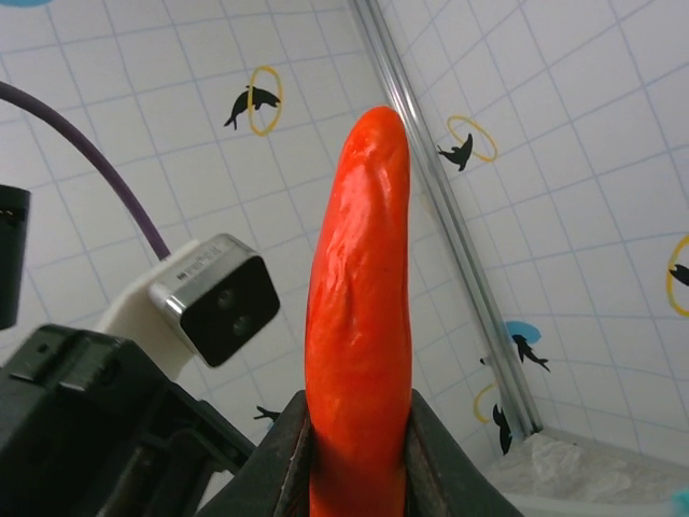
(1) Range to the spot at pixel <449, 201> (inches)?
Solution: about 28.6 inches
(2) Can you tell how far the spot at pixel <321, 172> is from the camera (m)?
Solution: about 0.675 metres
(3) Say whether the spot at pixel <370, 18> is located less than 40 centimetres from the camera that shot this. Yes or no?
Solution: no
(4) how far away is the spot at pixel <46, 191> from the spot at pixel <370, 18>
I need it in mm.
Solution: about 566 millimetres
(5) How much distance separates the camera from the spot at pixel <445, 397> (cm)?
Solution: about 70.9 centimetres
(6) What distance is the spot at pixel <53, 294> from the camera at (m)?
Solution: about 0.519 metres
